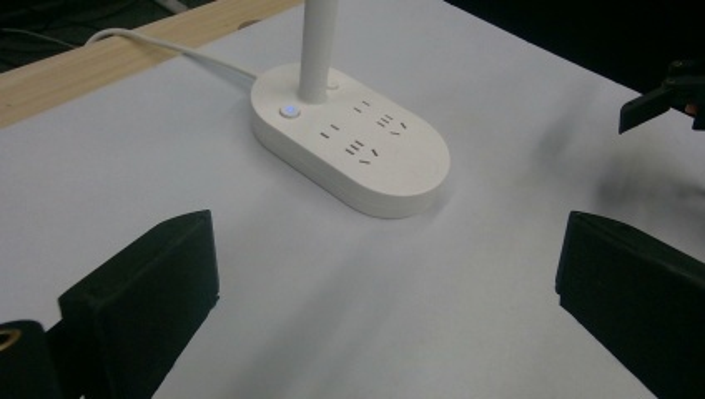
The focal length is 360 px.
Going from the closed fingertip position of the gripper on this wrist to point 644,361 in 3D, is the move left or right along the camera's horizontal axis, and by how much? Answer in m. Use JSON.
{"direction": "right", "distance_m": 0.046}

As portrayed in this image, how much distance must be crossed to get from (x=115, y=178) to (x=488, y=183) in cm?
29.8

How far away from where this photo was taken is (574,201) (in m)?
0.325

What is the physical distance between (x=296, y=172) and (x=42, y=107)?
9.31 inches

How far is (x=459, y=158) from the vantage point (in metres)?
0.333

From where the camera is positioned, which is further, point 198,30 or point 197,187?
point 198,30

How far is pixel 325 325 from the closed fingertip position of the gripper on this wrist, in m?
0.133

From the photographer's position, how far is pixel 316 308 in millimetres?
229

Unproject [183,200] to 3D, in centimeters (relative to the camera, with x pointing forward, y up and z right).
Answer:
(25.9, 0.0, -12.1)

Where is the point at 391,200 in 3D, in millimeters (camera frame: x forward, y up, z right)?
(258, 0, 28)

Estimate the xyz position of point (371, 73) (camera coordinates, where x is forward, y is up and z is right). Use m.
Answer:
(0.389, 0.136, 0.020)

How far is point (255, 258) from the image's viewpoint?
0.241 metres

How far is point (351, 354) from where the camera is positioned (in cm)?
21.6

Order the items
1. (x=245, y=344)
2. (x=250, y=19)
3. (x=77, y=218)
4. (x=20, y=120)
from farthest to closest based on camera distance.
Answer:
1. (x=250, y=19)
2. (x=20, y=120)
3. (x=77, y=218)
4. (x=245, y=344)

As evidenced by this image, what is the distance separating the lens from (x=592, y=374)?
0.233 meters

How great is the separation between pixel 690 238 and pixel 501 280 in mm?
206

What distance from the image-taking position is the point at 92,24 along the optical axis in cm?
153.3

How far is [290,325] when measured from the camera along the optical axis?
0.721ft

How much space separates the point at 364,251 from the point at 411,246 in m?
0.036

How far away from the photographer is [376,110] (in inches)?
12.06

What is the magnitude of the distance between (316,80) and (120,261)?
23.9 centimetres

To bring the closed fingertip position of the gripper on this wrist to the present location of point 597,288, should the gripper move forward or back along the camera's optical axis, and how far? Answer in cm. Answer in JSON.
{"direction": "back", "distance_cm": 3.7}

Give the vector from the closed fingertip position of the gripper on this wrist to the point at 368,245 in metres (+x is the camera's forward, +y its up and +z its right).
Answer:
(0.149, -0.025, 0.002)

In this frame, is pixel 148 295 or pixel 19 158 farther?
pixel 19 158

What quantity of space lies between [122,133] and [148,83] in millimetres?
65

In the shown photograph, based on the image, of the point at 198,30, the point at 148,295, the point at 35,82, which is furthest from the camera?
the point at 198,30

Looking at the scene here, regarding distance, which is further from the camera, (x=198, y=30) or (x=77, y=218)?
(x=198, y=30)
